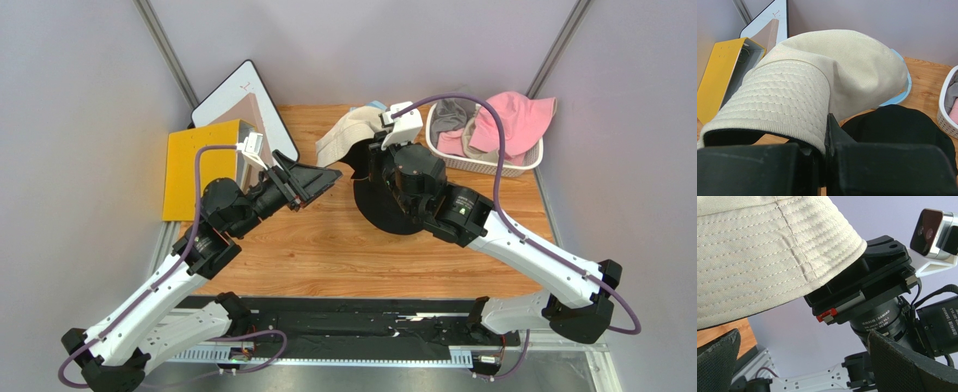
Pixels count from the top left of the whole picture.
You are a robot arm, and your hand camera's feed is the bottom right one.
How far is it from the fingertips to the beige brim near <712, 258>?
8 cm
